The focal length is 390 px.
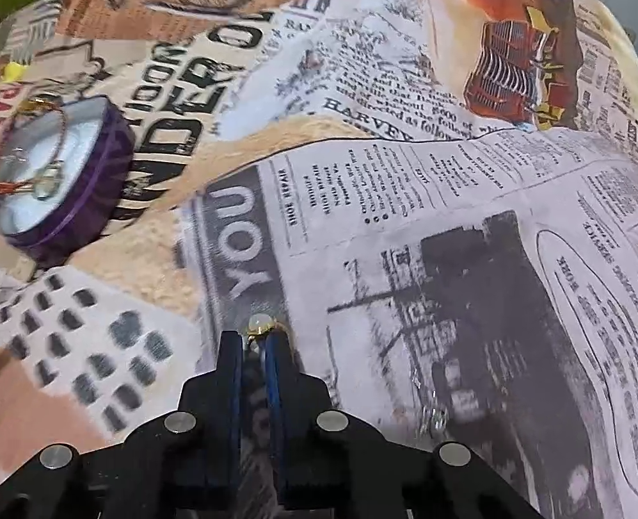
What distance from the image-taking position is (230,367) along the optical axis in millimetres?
100

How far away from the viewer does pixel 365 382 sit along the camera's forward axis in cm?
13.2

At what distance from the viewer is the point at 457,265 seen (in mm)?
156

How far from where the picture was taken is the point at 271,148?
165 millimetres

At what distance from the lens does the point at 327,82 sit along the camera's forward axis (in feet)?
0.644

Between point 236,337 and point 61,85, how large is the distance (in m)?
0.326

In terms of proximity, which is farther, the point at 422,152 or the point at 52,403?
the point at 422,152

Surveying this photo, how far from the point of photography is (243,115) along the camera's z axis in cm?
21.2

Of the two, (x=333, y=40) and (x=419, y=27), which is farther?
(x=419, y=27)

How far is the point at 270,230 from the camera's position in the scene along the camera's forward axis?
0.482 feet

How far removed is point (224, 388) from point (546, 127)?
0.830 feet

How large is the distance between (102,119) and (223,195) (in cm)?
10.0

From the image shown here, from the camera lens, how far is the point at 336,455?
0.074m

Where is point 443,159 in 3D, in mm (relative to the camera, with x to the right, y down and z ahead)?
(63, -48, 186)

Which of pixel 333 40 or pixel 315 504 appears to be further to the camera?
pixel 333 40

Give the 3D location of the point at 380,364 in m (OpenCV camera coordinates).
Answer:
(0.023, 0.037, 0.136)

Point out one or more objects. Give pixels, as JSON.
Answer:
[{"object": "small gold earring", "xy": [260, 325]}]

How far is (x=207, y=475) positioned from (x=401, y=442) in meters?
0.078
